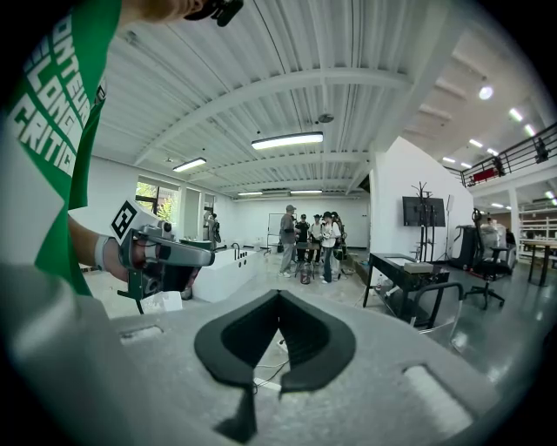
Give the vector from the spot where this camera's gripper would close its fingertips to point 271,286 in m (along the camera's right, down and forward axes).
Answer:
(-0.175, 1.141, 2.312)

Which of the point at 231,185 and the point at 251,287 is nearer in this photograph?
the point at 251,287

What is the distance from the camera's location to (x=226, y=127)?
1810mm

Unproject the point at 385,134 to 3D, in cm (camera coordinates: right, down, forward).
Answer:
(163.0, -139.5, 146.0)

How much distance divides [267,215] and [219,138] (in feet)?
10.966

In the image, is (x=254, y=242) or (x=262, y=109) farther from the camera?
(x=254, y=242)

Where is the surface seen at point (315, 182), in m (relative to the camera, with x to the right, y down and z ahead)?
(1.185, -1.432, 4.243)

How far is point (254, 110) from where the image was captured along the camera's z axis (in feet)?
4.893

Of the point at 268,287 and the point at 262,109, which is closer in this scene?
the point at 262,109

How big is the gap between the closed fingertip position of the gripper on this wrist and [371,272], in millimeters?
2083

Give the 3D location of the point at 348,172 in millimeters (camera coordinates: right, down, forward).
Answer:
(1991, -1545, 3440)

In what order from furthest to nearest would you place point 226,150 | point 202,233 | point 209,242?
point 202,233 > point 209,242 > point 226,150

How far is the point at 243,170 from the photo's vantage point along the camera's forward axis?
10.364 feet

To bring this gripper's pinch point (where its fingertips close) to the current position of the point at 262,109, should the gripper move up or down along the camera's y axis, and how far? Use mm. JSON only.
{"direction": "up", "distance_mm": 1675}

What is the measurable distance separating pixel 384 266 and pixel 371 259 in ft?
1.438

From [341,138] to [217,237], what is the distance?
5068 mm

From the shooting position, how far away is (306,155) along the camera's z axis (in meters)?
2.687

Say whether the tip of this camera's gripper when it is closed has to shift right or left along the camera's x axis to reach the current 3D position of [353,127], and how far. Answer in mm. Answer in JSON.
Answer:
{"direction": "right", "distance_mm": 1212}

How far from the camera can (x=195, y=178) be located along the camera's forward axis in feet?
11.863

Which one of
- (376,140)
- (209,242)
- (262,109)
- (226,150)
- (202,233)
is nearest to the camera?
(262,109)

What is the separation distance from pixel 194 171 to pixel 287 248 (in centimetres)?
357.6

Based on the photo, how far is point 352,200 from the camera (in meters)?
4.882

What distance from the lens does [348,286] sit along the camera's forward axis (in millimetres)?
2375

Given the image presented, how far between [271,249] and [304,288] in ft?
9.918

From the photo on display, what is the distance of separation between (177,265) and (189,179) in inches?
188.72

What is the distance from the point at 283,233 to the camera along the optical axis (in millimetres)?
2885

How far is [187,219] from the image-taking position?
4169mm
